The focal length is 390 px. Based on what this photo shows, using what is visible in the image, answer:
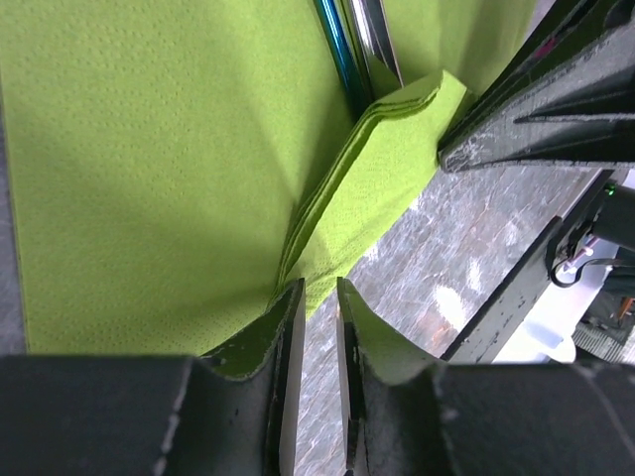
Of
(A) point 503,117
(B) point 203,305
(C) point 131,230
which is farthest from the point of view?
(A) point 503,117

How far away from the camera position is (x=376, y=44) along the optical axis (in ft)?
0.42

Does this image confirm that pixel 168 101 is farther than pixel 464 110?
No

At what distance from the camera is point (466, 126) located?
0.17m

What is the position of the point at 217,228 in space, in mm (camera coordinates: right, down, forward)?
(-32, -3, 118)

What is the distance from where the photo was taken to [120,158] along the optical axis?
9.1 cm

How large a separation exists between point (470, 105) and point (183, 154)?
133 millimetres

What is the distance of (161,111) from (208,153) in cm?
1.7

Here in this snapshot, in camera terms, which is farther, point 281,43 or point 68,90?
point 281,43

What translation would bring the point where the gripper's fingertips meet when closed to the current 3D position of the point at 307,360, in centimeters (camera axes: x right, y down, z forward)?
(-0.6, 3.8, 3.4)

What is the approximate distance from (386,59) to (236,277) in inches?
3.57

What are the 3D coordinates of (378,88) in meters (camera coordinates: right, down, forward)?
(0.020, -0.054, 0.138)

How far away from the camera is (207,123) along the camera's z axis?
0.335ft

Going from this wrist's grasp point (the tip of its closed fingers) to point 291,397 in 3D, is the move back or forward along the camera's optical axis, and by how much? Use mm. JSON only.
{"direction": "back", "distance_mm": 58}

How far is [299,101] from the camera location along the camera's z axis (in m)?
0.12

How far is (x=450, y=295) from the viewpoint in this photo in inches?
10.76

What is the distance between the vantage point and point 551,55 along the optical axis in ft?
0.45

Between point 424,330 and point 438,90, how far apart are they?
175 mm

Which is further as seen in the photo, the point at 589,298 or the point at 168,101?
the point at 589,298

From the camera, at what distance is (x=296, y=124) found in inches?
4.79

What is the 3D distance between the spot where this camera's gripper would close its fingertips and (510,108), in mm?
102

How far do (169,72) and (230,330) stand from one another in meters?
0.09

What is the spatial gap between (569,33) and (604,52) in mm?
13

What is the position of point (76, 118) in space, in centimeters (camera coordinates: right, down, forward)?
(-5.3, -2.6, 8.2)

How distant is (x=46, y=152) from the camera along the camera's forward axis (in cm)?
8.1

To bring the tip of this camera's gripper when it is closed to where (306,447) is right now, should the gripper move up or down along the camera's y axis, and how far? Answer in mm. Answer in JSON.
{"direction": "down", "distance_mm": 101}

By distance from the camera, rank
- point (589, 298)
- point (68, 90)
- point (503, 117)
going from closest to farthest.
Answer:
1. point (68, 90)
2. point (503, 117)
3. point (589, 298)
